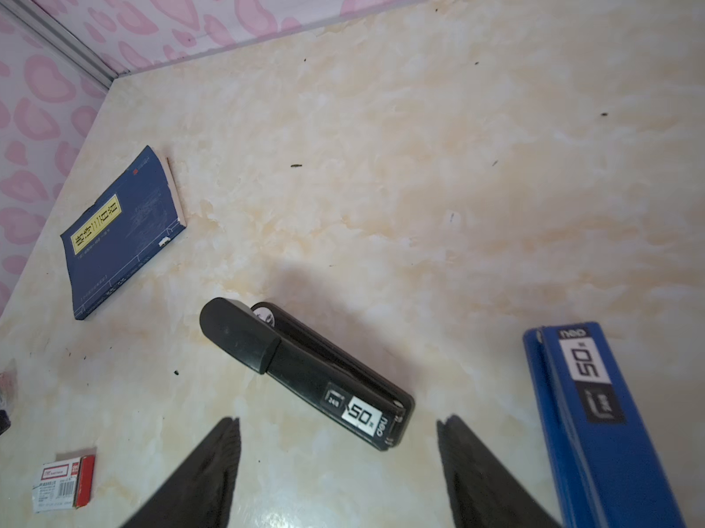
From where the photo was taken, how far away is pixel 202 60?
1.402 feet

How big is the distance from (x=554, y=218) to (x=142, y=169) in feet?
1.453

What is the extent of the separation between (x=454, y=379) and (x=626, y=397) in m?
0.081

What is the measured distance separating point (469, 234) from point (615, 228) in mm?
79

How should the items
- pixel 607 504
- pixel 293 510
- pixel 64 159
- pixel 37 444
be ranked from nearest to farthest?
pixel 607 504, pixel 293 510, pixel 37 444, pixel 64 159

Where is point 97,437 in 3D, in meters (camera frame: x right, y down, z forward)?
(-0.262, 0.167, 0.289)

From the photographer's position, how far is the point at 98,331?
0.337m

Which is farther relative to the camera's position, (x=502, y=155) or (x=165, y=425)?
(x=165, y=425)

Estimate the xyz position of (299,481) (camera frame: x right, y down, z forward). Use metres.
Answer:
(-0.038, 0.143, 0.206)

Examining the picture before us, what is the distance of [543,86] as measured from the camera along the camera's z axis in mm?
226

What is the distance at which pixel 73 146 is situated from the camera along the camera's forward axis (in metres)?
0.558

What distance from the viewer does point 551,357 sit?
0.148m

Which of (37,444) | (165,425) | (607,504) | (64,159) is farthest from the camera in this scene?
(64,159)

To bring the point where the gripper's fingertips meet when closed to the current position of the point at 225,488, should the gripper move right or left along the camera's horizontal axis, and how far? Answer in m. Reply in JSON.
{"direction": "left", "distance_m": 0.030}

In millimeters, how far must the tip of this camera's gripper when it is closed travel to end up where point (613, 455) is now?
113

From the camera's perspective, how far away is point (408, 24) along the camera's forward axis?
0.968 ft

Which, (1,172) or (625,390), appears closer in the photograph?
(625,390)

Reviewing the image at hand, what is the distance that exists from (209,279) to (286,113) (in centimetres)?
18.7

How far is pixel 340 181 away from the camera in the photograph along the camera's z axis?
0.882ft

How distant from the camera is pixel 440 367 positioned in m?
0.196

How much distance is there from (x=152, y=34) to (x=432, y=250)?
0.569 metres

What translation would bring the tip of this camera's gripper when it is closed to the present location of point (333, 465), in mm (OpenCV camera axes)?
(-7, 78, 107)

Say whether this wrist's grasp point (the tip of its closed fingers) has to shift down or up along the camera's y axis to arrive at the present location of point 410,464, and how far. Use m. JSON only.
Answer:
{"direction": "down", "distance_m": 0.066}

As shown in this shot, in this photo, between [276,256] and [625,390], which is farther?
[276,256]

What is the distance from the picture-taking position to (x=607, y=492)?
0.117 meters

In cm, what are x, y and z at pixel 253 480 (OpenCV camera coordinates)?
(-7.5, 15.3, 21.8)

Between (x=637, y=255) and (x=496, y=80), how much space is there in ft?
0.508
